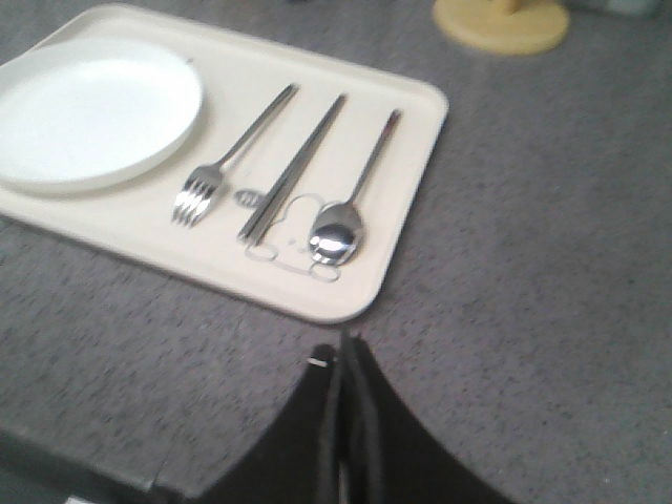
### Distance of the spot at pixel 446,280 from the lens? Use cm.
Estimated at 34.9 cm.

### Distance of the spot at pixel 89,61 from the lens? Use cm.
Estimated at 47.3 cm.

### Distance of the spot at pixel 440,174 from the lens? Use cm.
Estimated at 42.0 cm.

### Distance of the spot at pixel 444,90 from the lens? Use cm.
Estimated at 49.9 cm.

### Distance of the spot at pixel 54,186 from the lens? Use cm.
Estimated at 36.1 cm.

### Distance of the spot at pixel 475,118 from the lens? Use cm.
Estimated at 47.4 cm.

